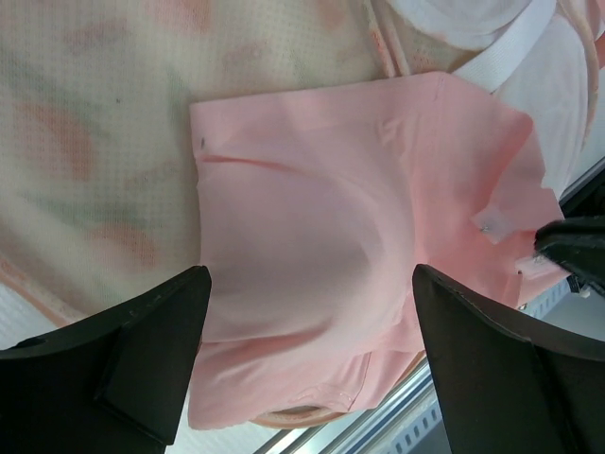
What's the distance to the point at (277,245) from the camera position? 16.4 centimetres.
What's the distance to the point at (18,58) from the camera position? 12.0 centimetres.
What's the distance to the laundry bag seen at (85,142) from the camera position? 13.6 centimetres.
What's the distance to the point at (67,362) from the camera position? 6.5 centimetres.
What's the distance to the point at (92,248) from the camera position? 14.8 centimetres.
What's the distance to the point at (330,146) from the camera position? 17.6 centimetres.
